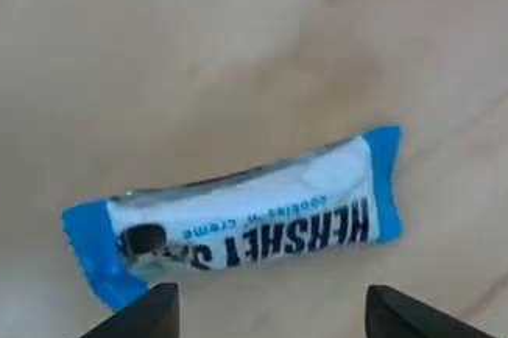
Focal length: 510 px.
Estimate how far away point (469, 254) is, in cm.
16.3
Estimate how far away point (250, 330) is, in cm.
16.1
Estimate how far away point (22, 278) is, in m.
0.143
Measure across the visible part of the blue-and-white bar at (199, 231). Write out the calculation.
Real size ≈ 8.9 cm
Edge pixels: (80, 263), (393, 182)
Size in the image = √((393 - 80)² + (263 - 182)²) = 323 px
